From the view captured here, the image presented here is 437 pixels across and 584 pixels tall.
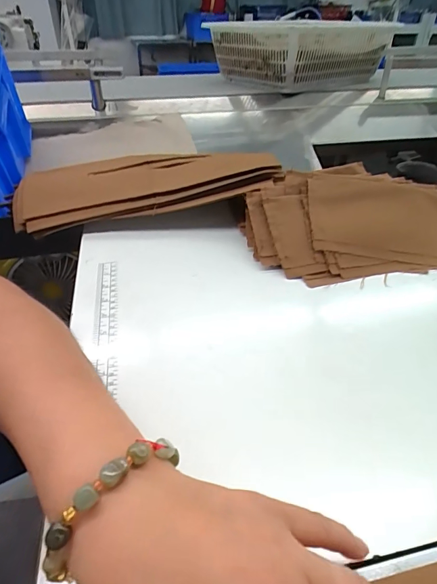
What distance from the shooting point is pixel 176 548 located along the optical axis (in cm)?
15.4

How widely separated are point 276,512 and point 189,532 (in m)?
0.05

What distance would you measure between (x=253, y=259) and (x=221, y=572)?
0.34 m

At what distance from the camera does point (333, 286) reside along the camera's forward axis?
0.42m

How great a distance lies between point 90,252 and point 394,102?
2.942 feet

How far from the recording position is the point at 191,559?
15.3cm

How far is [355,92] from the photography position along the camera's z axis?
99.0 centimetres

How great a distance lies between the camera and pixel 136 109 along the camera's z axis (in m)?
0.86

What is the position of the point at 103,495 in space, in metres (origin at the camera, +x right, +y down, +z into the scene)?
(-0.049, 0.087, 0.163)

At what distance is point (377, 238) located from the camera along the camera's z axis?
1.458 ft

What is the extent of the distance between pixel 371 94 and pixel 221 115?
0.40 m

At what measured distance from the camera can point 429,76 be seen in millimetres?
1160

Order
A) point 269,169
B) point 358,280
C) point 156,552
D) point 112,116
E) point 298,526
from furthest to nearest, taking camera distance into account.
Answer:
point 112,116 > point 269,169 > point 358,280 > point 298,526 > point 156,552

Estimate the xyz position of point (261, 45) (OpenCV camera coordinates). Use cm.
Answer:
(10.3, -59.4, 91.3)

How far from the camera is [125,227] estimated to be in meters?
0.52

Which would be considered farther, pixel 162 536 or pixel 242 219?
pixel 242 219

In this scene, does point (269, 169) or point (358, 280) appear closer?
point (358, 280)

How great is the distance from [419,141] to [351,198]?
608 mm

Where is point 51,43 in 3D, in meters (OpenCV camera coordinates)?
(-0.728, -1.080, 1.648)

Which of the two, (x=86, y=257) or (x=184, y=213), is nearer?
(x=86, y=257)

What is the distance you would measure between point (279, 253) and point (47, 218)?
0.31m

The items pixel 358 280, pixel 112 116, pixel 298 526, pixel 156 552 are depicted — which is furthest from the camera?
pixel 112 116

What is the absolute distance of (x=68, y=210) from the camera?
0.50 m
